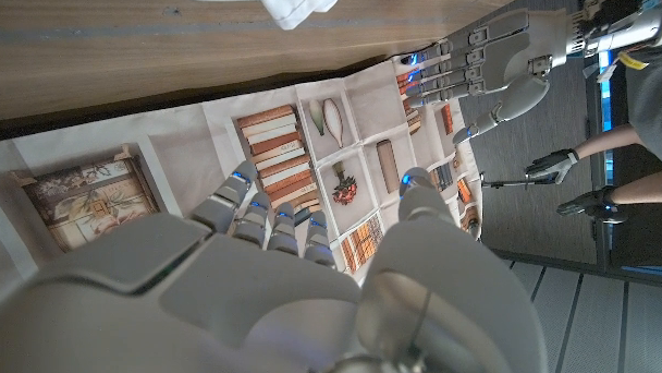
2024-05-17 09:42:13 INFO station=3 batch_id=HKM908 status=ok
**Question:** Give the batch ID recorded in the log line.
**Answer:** The batch ID is HKM908.

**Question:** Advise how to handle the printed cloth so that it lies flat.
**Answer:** Hold by the edges and smooth gently.

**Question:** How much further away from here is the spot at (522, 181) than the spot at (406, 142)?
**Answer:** 1.051 meters

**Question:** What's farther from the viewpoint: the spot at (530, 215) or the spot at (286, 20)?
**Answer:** the spot at (530, 215)

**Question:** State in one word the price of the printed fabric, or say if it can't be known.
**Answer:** Unknown

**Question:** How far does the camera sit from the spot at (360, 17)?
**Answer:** 0.423 meters

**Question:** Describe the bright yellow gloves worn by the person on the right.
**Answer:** The gloves on the person at the right are dark, not bright yellow.

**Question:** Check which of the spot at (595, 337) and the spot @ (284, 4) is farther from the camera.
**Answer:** the spot at (595, 337)

